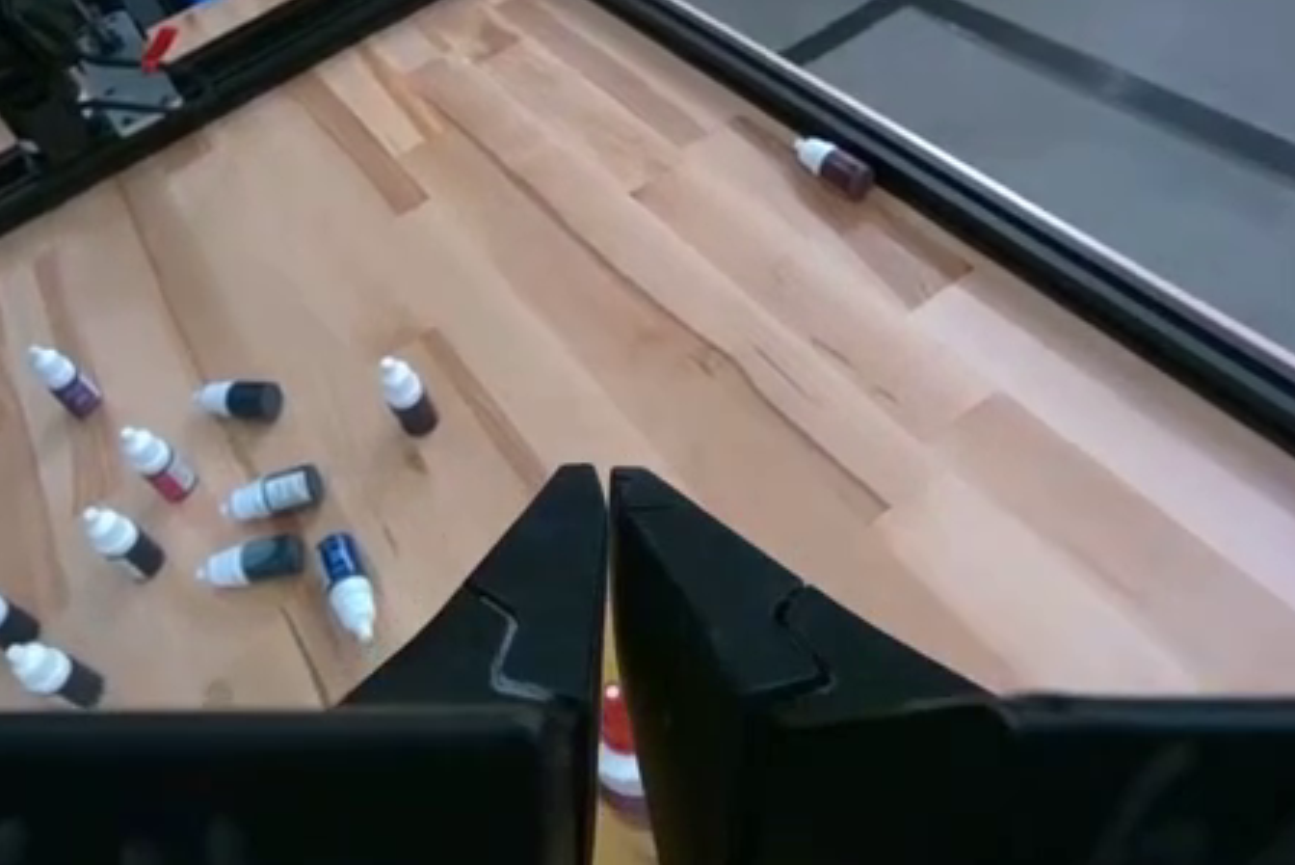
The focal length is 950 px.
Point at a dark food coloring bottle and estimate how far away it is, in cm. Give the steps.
Position in the image: (125, 548)
Endpoints: (84, 511), (154, 571)
Apparent size = √((154 - 84)² + (571 - 511)²) = 92 px
Actual size ≈ 4.4 cm
Distance from the camera = focal length × actual size / apparent size = 950 × 4.4 / 92 = 45.4 cm
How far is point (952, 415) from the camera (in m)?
0.396
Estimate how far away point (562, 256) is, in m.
0.512
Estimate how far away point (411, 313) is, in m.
0.512
